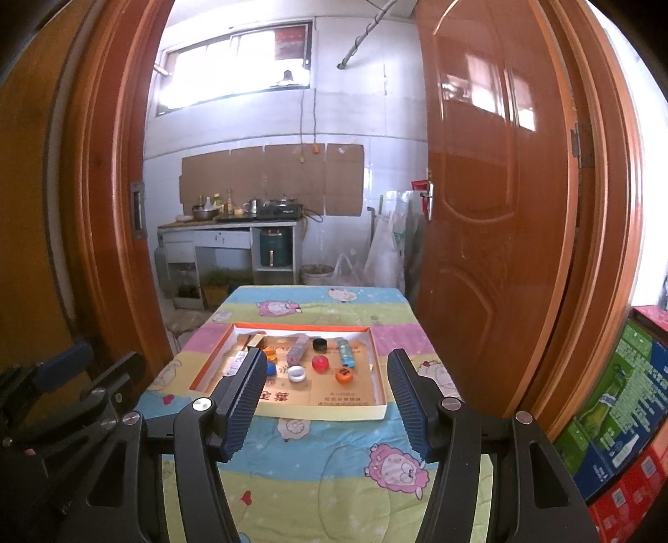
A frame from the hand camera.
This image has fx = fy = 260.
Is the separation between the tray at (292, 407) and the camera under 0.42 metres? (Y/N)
Y.

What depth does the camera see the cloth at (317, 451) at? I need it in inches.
About 11.2 inches.

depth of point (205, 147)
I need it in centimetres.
About 202.9 centimetres.

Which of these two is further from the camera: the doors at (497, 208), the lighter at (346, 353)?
The doors.

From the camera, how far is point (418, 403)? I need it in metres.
About 0.080 metres.

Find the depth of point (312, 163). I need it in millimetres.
About 2083 millimetres.

